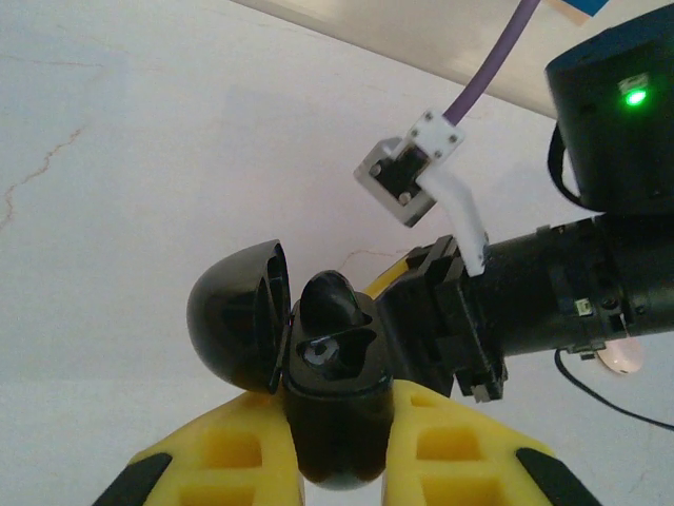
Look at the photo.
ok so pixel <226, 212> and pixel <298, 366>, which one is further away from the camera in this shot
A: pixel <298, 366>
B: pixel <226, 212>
B

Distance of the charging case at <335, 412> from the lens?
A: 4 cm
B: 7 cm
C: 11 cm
B

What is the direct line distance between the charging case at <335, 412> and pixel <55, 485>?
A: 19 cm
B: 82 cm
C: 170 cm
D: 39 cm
A

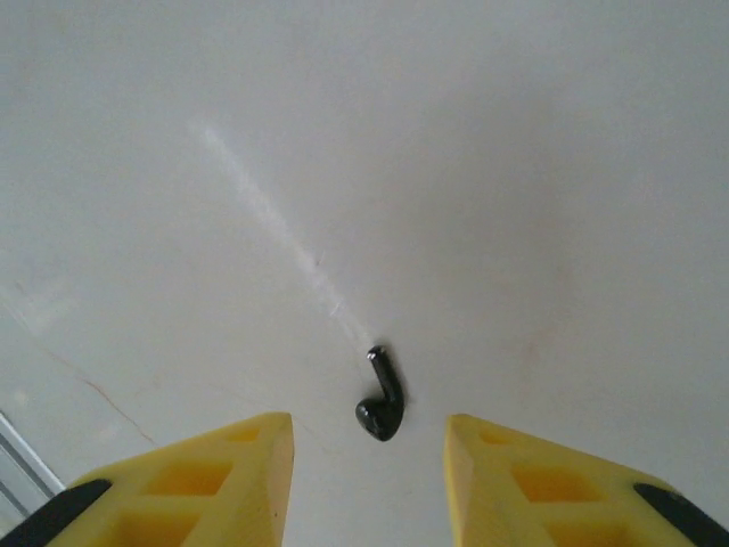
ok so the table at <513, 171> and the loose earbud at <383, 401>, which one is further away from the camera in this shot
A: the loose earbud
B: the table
A

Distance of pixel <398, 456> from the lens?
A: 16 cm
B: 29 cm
A

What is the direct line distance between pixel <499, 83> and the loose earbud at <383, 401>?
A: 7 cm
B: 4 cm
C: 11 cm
C

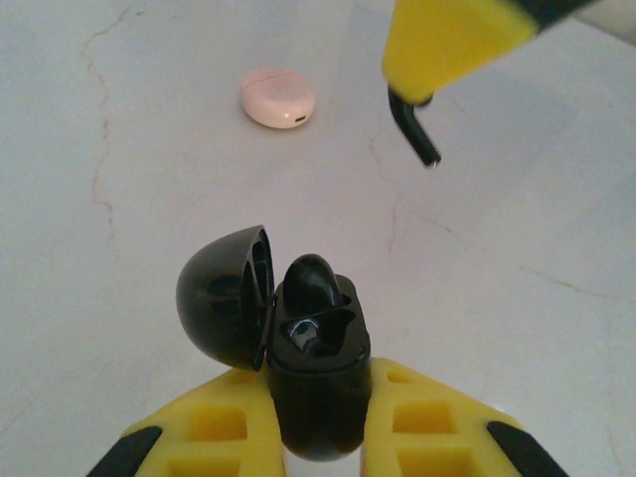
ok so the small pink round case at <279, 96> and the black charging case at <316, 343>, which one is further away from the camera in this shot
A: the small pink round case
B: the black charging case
A

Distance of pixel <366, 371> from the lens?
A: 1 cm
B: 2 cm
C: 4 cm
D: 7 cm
D

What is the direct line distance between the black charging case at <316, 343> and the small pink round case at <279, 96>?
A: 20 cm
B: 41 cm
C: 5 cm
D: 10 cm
A

